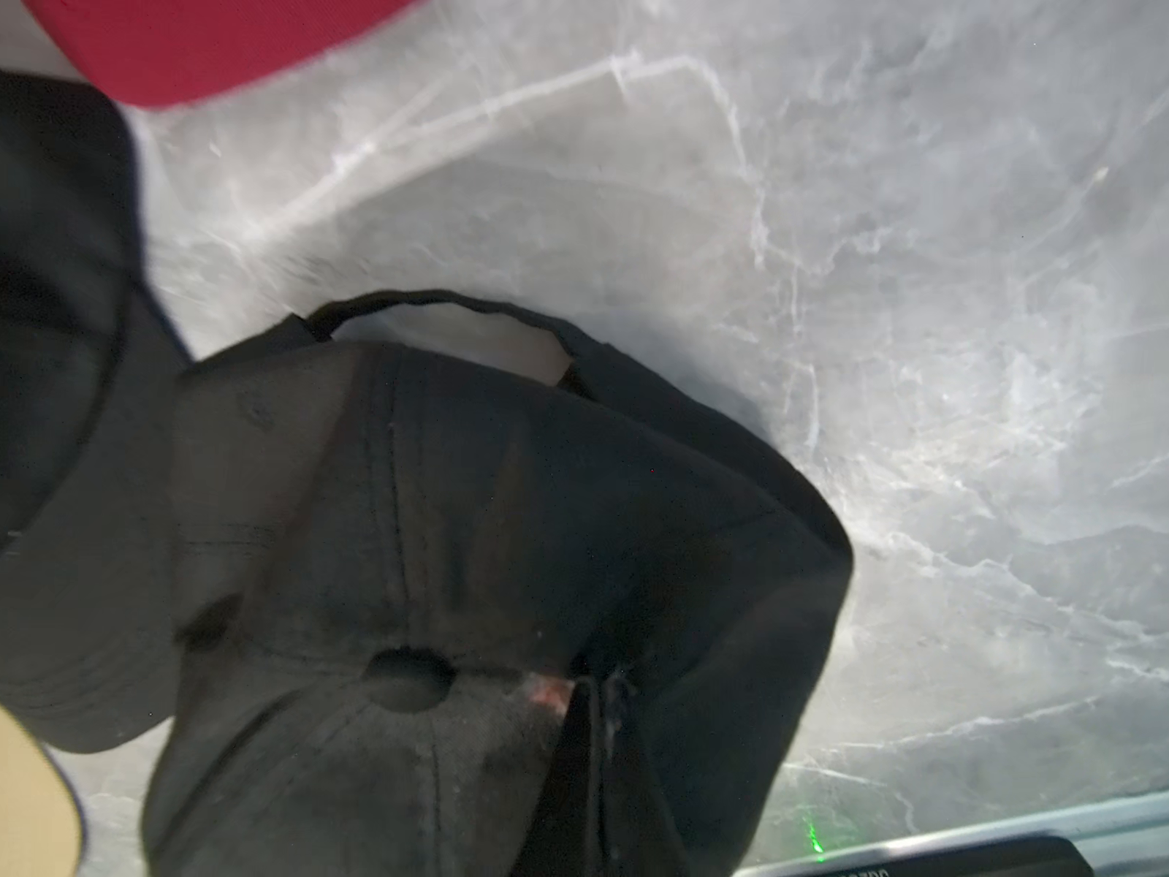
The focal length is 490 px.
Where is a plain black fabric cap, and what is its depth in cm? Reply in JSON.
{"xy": [48, 357], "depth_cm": 16.0}
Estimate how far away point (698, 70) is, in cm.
14.6
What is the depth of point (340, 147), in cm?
15.8
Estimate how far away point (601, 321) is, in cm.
16.6
